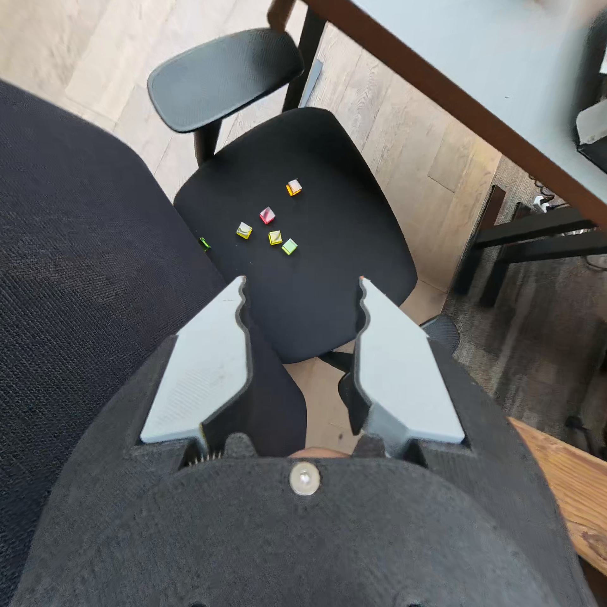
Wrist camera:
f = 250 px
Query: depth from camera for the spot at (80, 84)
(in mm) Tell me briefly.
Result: Relative to the camera, the spot at (80, 84) sits at a depth of 840 mm.
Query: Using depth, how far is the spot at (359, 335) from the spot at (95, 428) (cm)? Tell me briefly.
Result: Taking depth into account, the spot at (359, 335) and the spot at (95, 428) are 8.3 cm apart.
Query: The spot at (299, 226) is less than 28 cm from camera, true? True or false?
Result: false
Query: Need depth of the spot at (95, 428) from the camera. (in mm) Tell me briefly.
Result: The depth of the spot at (95, 428) is 62 mm.
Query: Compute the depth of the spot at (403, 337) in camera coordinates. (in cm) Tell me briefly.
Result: The distance from the camera to the spot at (403, 337) is 9.1 cm.
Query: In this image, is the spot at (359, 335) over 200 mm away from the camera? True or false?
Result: false
